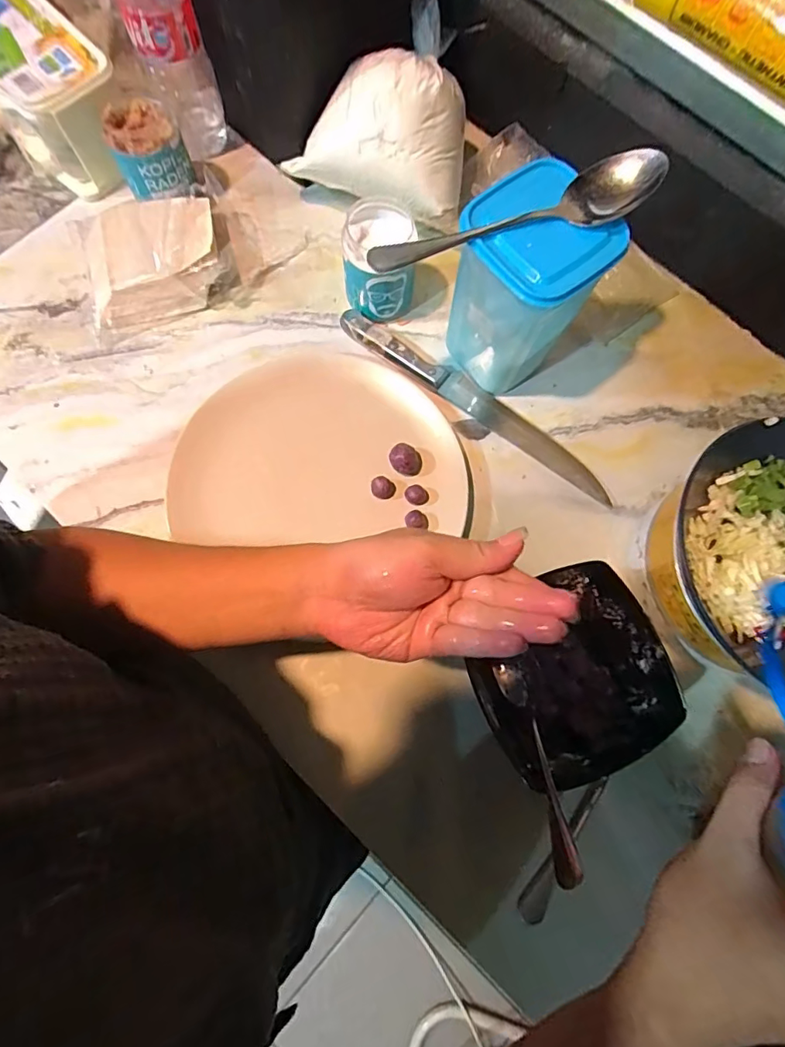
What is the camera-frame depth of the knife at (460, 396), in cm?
47.4
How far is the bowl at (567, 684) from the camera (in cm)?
40.1
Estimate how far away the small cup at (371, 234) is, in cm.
46.8
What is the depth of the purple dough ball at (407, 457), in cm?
45.1
